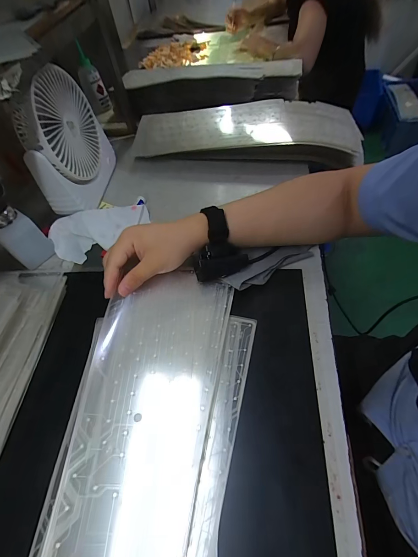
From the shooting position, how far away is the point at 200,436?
0.914ft

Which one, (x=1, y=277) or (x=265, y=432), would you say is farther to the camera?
(x=1, y=277)

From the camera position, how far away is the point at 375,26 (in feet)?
2.873

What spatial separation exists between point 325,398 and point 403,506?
0.735 ft

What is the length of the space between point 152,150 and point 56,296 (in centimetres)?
34.7

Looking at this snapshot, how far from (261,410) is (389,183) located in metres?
0.286

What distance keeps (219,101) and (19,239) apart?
542 millimetres

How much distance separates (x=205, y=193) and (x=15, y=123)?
31.7cm

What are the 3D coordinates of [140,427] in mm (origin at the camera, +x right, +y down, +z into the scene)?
(-70, 152, 287)

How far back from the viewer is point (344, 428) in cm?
27.9

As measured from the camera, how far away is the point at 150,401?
0.301m

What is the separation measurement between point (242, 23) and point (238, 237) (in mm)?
1432

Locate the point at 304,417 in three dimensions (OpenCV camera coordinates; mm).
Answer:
(98, 142, 288)

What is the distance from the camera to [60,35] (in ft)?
1.269

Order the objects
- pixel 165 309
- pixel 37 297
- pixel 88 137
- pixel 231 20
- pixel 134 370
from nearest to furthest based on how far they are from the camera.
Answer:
pixel 134 370 → pixel 165 309 → pixel 37 297 → pixel 88 137 → pixel 231 20

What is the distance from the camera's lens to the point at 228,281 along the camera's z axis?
0.381 meters

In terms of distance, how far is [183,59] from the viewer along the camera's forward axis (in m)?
1.103

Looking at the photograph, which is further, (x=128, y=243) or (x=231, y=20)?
(x=231, y=20)

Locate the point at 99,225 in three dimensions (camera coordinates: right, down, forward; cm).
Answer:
(-17.9, -8.7, 45.8)

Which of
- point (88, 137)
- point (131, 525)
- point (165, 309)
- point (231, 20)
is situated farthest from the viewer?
point (231, 20)

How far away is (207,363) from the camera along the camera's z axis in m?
0.320

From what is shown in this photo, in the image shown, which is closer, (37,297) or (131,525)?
(131,525)

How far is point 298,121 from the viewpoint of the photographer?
538 mm
